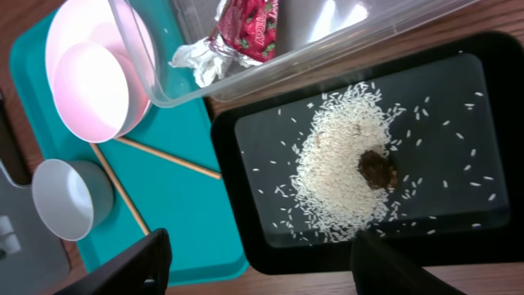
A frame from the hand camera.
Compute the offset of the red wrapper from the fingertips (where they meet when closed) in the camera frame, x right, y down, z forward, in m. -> [-0.012, -0.144, 0.149]
